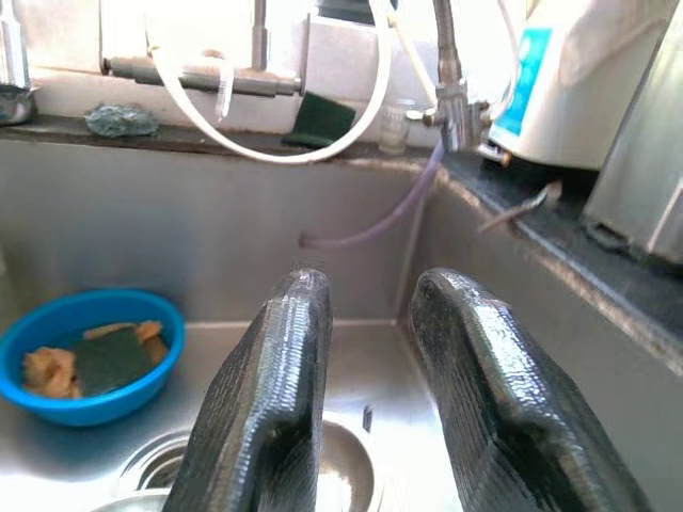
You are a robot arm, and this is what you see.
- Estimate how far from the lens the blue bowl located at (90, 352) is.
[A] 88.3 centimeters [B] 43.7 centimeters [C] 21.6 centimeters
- [B] 43.7 centimeters
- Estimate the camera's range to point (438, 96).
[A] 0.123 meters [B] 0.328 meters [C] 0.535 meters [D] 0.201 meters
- [B] 0.328 meters
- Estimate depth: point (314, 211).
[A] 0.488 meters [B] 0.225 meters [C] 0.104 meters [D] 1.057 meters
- [A] 0.488 meters
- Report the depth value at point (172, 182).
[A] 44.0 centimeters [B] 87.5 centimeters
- [A] 44.0 centimeters
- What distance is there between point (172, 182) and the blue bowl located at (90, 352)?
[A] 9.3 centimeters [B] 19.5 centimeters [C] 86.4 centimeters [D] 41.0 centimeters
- [B] 19.5 centimeters
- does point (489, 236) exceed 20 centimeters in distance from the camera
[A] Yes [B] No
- [A] Yes
